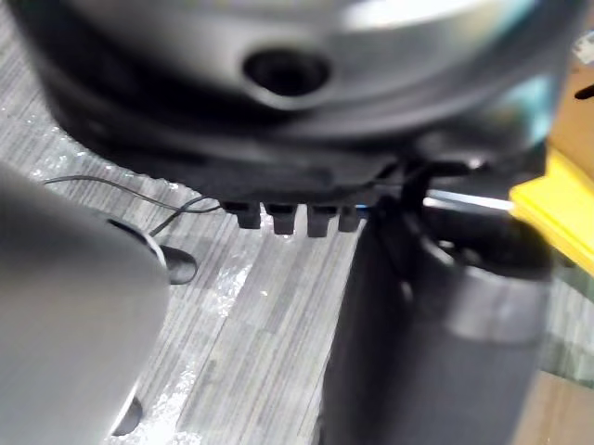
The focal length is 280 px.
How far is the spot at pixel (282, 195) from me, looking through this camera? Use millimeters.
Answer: The camera is 67 millimeters from the spot at pixel (282, 195).
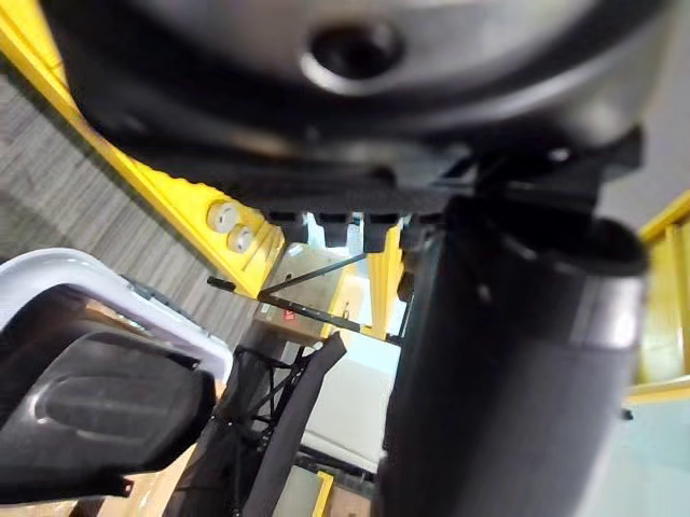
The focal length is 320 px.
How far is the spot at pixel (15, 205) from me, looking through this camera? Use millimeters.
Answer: The camera is 685 millimeters from the spot at pixel (15, 205).
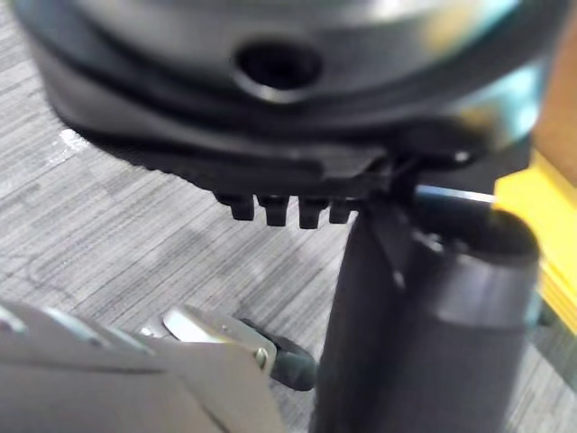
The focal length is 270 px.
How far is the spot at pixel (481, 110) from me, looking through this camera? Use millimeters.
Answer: The camera is 42 millimeters from the spot at pixel (481, 110).
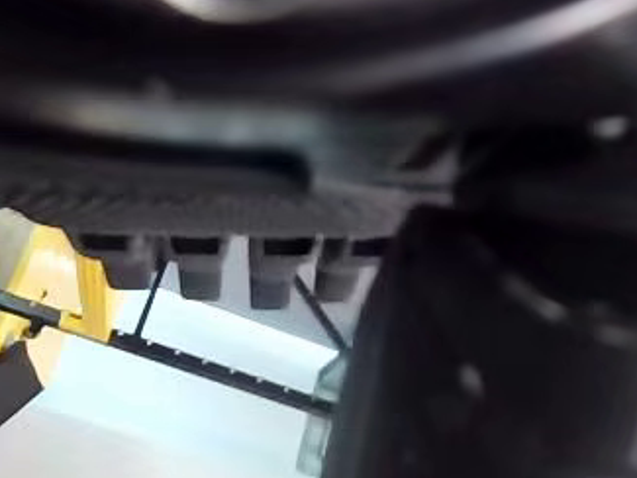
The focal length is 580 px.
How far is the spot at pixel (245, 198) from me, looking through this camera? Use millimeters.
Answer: The camera is 68 millimeters from the spot at pixel (245, 198).
